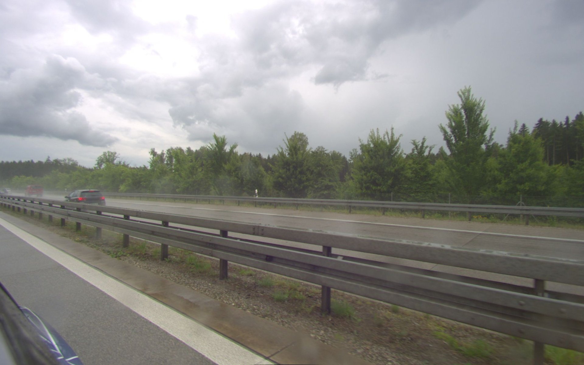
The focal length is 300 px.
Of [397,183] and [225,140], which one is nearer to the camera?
[397,183]

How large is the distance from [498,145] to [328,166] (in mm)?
11496

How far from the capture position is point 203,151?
101ft

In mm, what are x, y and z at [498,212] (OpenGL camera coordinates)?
(8801, -1255, -12661)

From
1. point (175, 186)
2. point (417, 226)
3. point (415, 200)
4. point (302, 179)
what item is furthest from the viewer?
point (175, 186)

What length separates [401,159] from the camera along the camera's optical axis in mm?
18198

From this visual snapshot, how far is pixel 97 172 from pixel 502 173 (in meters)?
61.3

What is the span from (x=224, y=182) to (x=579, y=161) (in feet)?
81.6

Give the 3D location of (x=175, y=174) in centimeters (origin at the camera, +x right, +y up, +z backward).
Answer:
(-1298, 78, -3525)

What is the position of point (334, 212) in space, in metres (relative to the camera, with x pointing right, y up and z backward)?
(2.98, -1.90, -19.16)

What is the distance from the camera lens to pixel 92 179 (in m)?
57.7

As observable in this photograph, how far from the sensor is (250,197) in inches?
888

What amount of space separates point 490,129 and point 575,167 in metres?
3.78

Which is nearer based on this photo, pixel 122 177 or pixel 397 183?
pixel 397 183

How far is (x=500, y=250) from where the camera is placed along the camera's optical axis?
239 centimetres

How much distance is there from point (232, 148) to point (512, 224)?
24.1 meters

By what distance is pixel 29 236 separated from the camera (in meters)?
9.04

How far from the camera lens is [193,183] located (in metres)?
33.3

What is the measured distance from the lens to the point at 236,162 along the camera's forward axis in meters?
29.4

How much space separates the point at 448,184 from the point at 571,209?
19.7 ft

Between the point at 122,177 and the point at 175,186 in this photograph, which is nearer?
the point at 175,186

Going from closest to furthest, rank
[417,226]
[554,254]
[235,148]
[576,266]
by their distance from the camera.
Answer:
[576,266] < [554,254] < [417,226] < [235,148]

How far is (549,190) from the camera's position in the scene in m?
13.9
